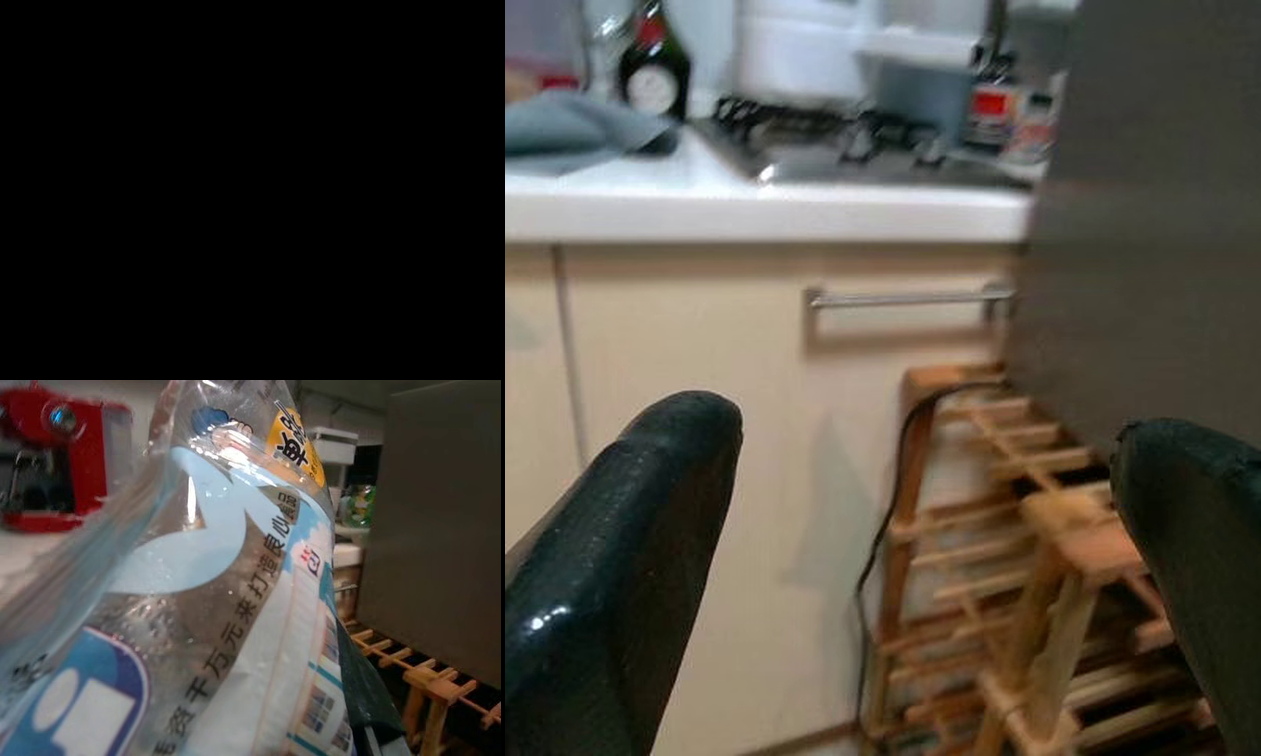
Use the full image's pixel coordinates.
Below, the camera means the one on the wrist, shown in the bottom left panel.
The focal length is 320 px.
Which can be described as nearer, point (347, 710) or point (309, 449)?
point (347, 710)

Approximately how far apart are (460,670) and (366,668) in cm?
56.3

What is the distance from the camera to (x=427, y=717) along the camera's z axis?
50.3cm

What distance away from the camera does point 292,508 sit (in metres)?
0.066

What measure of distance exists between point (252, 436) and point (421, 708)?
56.0 cm

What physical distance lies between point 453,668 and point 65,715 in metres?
0.623

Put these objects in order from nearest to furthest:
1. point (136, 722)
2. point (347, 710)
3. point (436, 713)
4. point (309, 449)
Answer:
1. point (136, 722)
2. point (347, 710)
3. point (309, 449)
4. point (436, 713)

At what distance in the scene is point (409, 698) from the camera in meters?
0.512

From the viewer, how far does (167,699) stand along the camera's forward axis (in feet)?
0.139

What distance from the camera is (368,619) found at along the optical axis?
66.6 cm

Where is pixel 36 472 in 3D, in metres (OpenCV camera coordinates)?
(-0.440, -0.191, 0.643)

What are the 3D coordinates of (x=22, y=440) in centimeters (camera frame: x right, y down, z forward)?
(-44.2, -24.2, 60.9)

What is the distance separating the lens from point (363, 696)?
65 mm

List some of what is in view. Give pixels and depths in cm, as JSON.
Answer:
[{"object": "yellow label", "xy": [292, 443], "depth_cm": 7.9}]

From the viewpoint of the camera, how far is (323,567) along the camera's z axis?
0.066 metres

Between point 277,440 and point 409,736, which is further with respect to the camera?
point 409,736

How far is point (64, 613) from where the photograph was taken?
0.159 ft

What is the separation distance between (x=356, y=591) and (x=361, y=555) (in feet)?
0.268
